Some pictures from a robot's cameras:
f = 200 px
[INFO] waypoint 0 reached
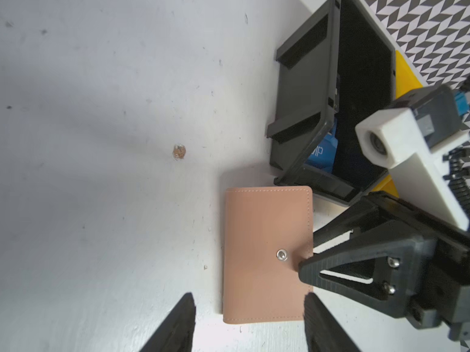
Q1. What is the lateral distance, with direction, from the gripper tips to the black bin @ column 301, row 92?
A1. Should be 6 cm to the right.

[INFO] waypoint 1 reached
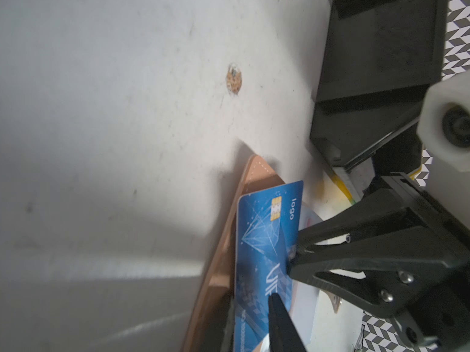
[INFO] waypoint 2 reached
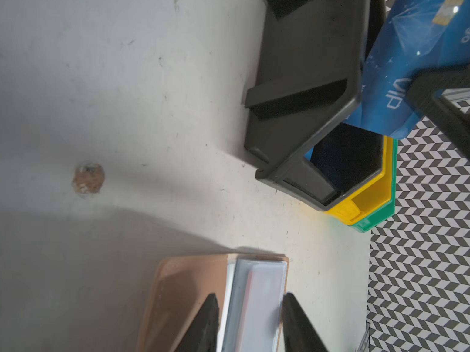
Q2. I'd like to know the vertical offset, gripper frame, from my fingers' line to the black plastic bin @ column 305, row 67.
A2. You need 9 cm up.

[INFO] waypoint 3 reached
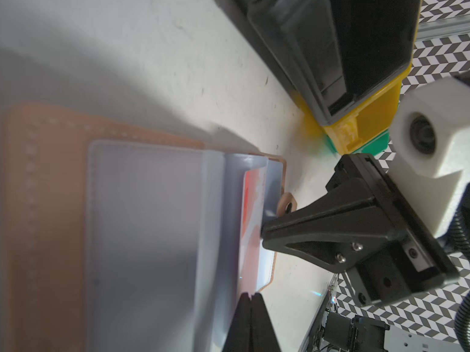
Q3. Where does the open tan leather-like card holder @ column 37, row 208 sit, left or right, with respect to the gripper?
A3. Left, judging by the image.

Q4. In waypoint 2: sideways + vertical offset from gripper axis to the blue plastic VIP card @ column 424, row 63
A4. That's 12 cm to the right and 9 cm up.

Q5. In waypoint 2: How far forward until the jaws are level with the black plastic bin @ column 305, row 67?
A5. It's 9 cm.

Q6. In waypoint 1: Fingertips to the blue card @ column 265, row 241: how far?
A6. 3 cm.

